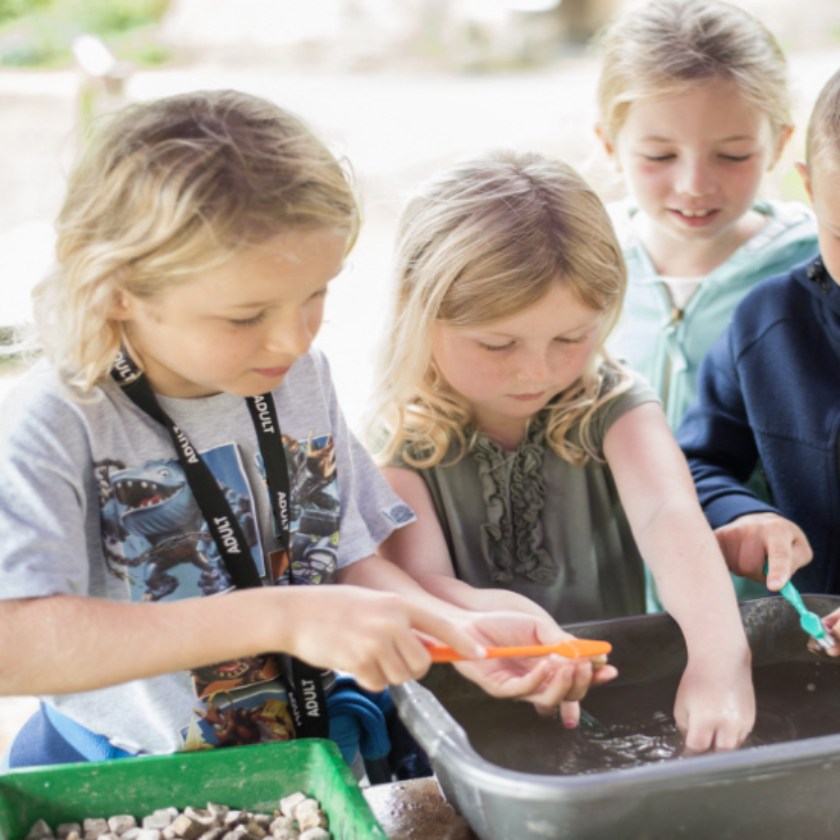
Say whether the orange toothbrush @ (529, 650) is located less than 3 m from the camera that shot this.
Yes.
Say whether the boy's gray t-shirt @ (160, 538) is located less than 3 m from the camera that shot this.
Yes.
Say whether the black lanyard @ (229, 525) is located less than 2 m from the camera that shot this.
Yes.
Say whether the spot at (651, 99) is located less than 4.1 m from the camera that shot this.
Yes.
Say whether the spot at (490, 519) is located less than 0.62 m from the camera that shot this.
No.
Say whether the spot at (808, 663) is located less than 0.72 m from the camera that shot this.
No.
